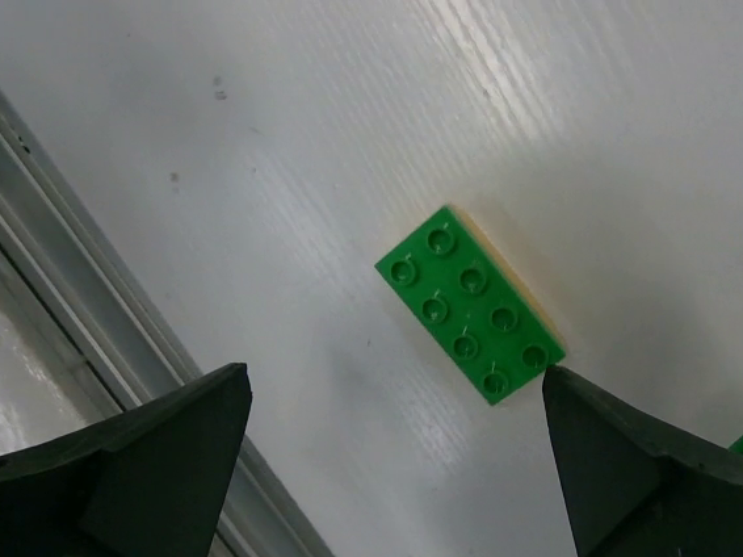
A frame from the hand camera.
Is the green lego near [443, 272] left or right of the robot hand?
right

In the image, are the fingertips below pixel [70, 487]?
no

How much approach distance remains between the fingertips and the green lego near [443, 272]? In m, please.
0.036

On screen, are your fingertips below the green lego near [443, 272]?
yes

